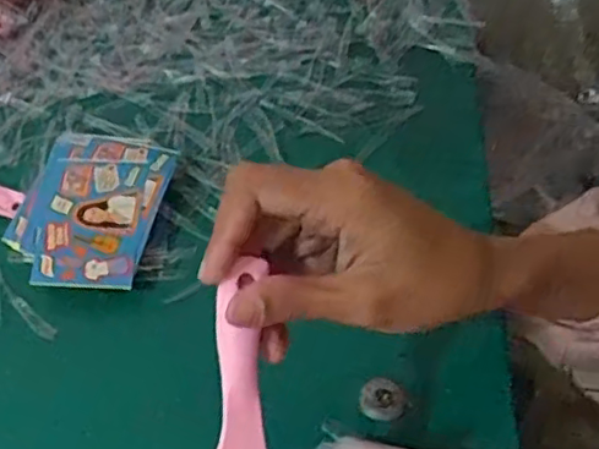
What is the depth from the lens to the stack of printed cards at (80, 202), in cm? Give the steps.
Opposite edges: (113, 136), (57, 287)
True span parallel to the image plane ≈ 10.1 cm
Span in pixels = √((113 − 57)² + (287 − 136)²) = 161 px
Focal length ≈ 730 px
Distance from the camera = focal length × true span ÷ span in pixels = 730 × 10.1 ÷ 161 = 45.8 cm
